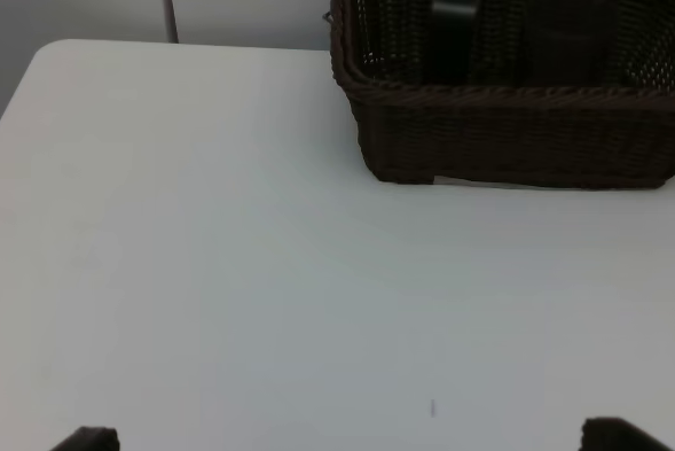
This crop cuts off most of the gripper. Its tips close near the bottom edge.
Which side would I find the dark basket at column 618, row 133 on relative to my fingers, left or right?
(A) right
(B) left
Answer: (A) right
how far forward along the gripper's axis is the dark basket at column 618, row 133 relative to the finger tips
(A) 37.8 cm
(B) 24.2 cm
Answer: (A) 37.8 cm
